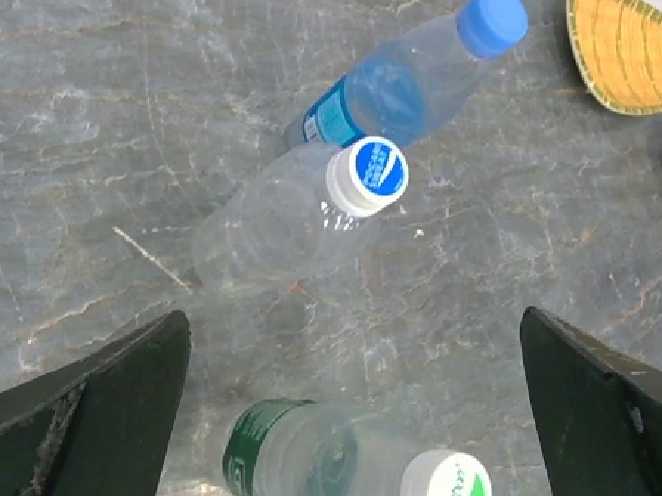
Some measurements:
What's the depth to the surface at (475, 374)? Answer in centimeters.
51.4 centimeters.
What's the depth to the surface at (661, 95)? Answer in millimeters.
715 millimeters.
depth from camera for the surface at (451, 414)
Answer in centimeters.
49.3 centimeters.
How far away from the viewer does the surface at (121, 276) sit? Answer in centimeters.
39.0 centimeters.
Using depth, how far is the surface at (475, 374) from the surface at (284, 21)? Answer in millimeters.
350 millimeters.
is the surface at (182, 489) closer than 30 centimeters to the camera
No.
